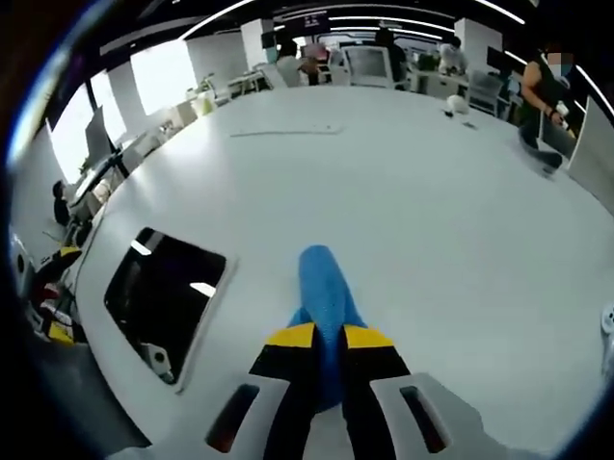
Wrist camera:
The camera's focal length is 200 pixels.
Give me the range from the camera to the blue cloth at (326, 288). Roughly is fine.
About 12 cm.

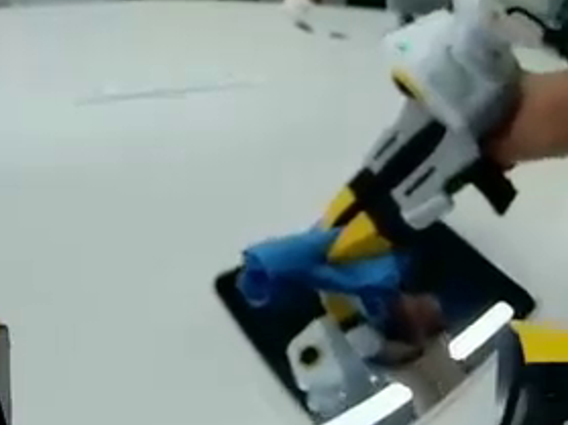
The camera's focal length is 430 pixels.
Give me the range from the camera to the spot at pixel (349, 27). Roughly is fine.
About 105 cm.

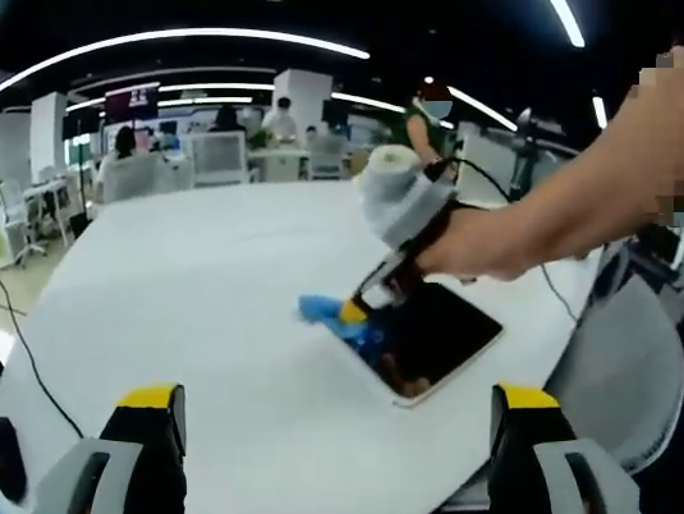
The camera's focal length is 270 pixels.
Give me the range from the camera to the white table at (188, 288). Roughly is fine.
About 37 cm.

